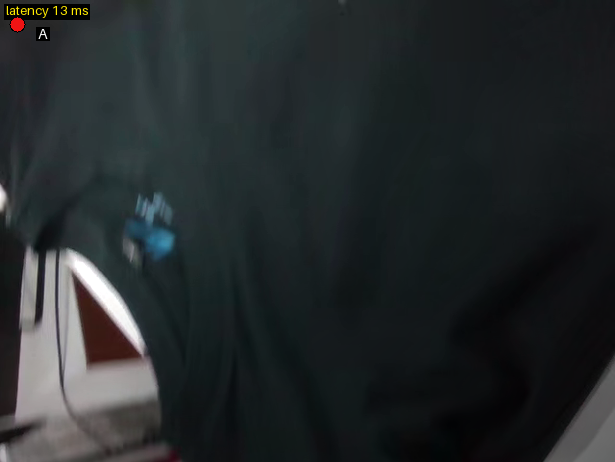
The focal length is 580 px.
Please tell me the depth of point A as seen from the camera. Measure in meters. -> About 0.432 m
